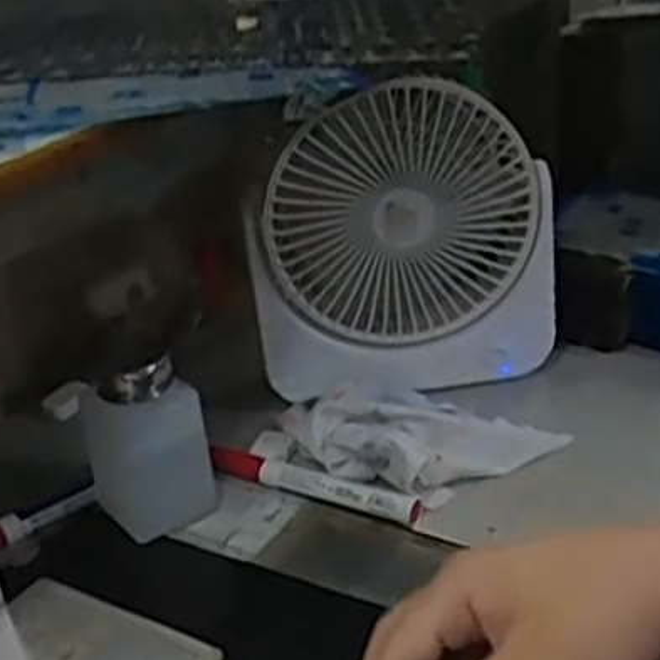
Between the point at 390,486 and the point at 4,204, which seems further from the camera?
the point at 390,486

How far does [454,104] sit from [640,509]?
25.7 cm

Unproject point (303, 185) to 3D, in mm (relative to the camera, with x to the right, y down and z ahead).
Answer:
(-16, -85, 627)

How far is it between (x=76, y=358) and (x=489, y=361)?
0.322m

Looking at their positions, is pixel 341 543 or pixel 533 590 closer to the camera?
pixel 533 590

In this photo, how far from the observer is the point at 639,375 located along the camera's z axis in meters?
0.707

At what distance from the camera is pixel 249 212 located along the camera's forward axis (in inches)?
25.28

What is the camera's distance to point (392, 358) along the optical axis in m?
0.687

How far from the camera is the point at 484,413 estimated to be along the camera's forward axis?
660 millimetres

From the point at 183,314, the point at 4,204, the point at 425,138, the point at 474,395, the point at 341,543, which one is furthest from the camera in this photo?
the point at 183,314

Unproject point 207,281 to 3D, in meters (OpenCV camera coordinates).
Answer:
(-0.096, -0.038, 0.831)

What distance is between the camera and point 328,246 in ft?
2.141

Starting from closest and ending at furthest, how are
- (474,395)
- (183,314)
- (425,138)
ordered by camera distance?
(425,138) → (474,395) → (183,314)

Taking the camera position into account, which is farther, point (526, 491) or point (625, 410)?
point (625, 410)

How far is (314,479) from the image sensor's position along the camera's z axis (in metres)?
0.602

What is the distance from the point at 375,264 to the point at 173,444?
176mm

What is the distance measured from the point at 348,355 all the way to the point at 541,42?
0.879 ft

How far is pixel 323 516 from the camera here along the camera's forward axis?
58.9 cm

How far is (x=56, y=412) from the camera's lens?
707 mm

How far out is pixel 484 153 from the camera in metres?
0.681

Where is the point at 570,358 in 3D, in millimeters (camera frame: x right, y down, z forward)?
(168, 20, 727)

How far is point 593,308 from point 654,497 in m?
0.178

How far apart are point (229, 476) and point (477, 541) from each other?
15.7cm
